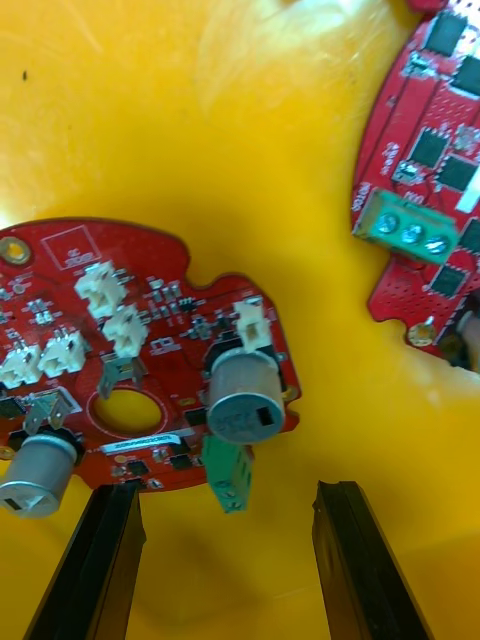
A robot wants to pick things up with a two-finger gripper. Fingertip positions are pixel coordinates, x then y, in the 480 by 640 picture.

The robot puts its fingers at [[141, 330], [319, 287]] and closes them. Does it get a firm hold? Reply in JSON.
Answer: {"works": false, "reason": "slips"}

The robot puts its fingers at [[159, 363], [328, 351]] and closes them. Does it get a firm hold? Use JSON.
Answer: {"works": true}

